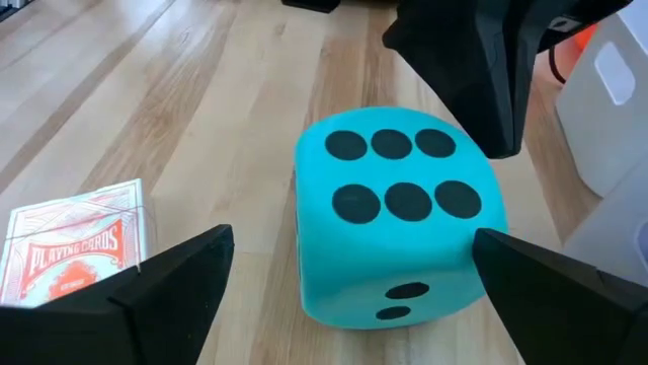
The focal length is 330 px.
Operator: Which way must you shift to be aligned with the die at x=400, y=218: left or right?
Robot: Right.
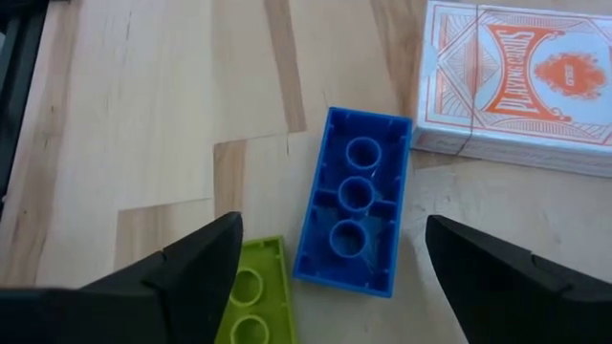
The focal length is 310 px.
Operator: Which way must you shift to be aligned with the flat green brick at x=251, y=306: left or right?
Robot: Left.
